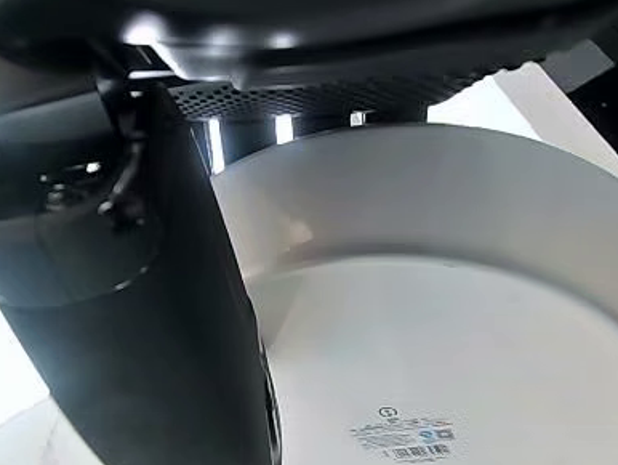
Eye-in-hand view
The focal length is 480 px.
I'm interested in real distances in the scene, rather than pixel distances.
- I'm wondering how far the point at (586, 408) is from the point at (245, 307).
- 11.9 centimetres
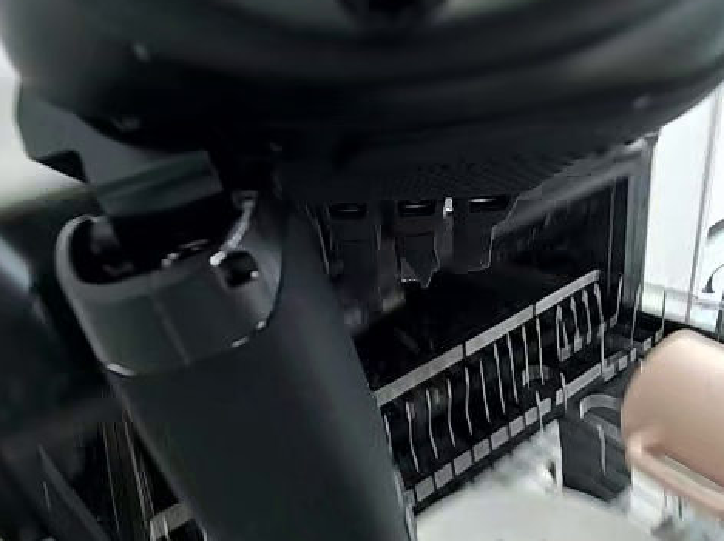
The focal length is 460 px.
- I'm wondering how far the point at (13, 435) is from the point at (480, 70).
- 24.5 centimetres
